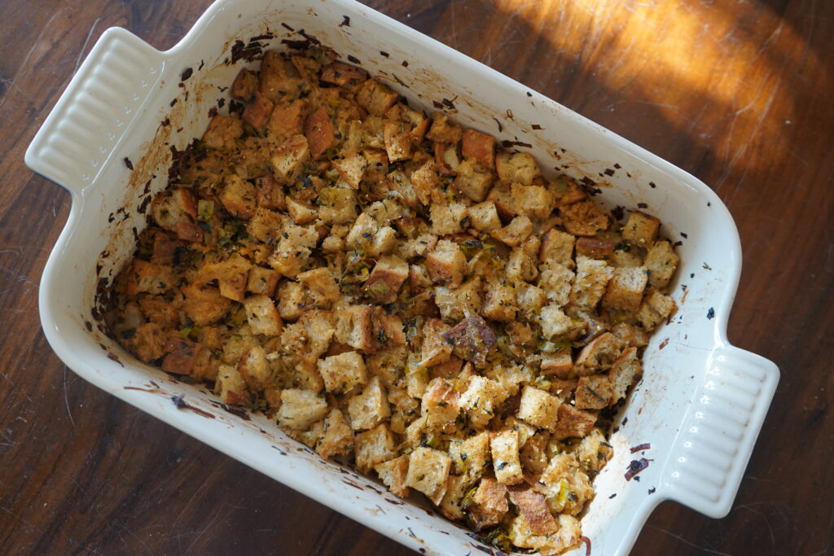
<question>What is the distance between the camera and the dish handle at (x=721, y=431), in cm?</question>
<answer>40.7 centimeters.</answer>
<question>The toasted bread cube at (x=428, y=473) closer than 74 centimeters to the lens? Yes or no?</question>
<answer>Yes.</answer>
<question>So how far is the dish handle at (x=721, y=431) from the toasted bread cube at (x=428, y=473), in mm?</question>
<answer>148 millimeters.</answer>
